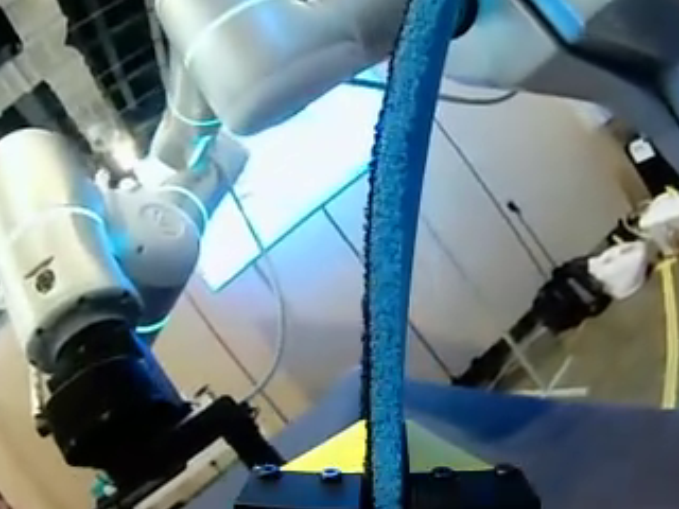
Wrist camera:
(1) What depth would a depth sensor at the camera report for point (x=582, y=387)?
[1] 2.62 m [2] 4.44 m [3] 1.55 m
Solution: [3]
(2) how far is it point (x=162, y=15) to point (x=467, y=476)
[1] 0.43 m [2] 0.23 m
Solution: [1]
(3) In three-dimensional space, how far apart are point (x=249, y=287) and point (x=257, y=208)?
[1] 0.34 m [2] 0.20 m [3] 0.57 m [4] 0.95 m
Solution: [3]
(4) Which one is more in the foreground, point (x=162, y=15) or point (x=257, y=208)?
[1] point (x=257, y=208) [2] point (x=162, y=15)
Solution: [2]
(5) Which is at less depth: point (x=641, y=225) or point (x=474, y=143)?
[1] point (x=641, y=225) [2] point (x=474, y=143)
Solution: [1]
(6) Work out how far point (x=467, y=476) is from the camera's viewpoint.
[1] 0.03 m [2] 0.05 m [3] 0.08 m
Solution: [3]
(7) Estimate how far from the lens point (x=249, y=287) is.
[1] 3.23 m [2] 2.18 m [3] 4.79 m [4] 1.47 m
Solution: [2]
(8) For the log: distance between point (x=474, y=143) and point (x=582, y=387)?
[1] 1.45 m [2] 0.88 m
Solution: [1]
